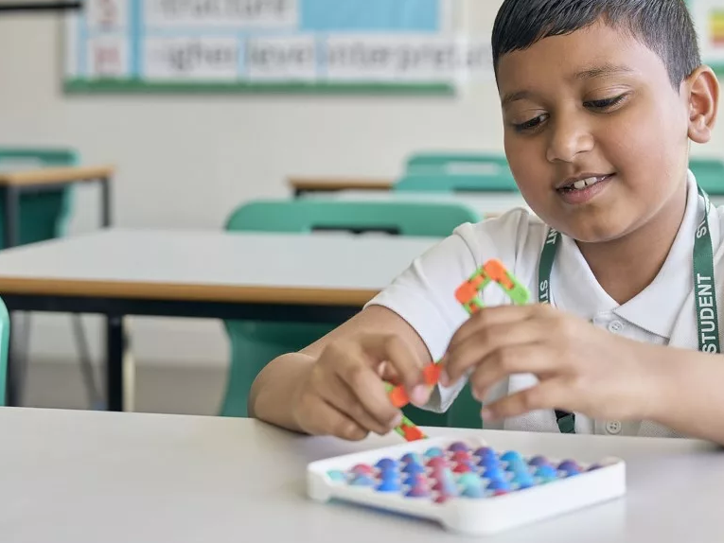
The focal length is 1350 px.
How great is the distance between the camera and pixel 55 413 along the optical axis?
996mm

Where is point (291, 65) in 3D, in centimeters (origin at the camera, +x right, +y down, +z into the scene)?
(-24, -72, 471)

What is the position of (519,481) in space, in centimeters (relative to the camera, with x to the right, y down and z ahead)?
(8, 11, 72)

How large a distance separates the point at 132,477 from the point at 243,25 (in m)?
4.05

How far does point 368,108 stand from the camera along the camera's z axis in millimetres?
4644

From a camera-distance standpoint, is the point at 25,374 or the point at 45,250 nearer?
the point at 45,250

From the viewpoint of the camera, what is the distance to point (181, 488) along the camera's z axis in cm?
80

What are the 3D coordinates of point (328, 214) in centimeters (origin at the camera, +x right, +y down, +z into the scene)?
(-6, -10, 234)

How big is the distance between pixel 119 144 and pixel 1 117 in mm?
468

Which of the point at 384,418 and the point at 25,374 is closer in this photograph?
the point at 384,418

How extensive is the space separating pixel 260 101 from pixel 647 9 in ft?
12.3

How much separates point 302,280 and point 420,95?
2.85 m

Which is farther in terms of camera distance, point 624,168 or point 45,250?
point 45,250

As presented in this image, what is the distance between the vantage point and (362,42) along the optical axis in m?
4.62

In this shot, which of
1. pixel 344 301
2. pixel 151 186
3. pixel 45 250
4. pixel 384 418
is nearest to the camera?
pixel 384 418

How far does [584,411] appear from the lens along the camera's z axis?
2.62 feet

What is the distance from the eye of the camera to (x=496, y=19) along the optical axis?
110cm

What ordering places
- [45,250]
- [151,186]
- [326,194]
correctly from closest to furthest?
1. [45,250]
2. [326,194]
3. [151,186]

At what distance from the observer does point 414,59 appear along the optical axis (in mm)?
4565

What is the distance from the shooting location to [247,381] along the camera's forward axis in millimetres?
2117

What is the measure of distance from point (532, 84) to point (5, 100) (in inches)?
167

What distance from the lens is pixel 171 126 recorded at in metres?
4.87

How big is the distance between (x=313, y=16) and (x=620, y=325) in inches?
145
